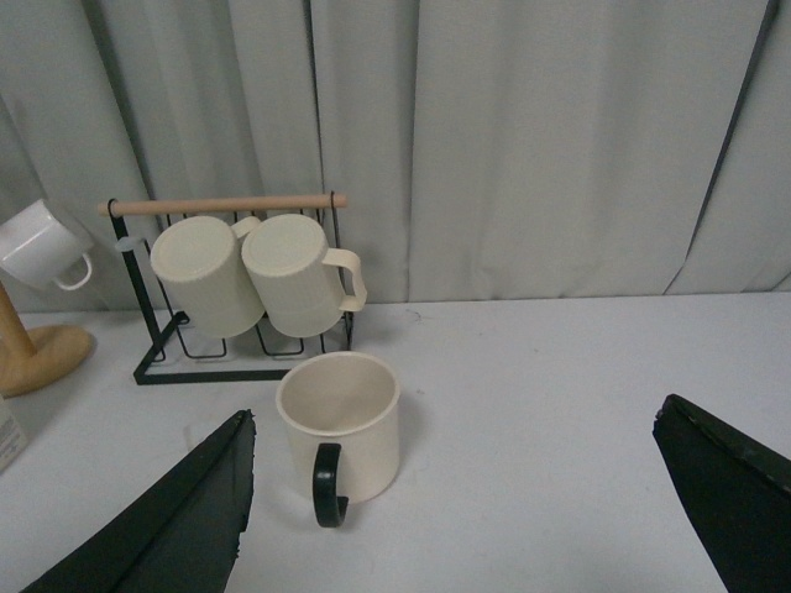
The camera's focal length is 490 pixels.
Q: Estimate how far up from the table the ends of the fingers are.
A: 26.6 cm
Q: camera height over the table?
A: 33.7 cm
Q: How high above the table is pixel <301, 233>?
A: 16.6 cm
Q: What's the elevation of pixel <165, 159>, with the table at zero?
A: 20.4 cm
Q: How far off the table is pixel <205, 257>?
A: 15.6 cm
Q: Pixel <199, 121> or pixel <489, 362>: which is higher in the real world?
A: Pixel <199, 121>
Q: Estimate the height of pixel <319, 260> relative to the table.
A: 14.9 cm
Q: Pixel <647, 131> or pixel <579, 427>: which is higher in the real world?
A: Pixel <647, 131>
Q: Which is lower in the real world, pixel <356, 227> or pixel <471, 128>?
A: Pixel <356, 227>
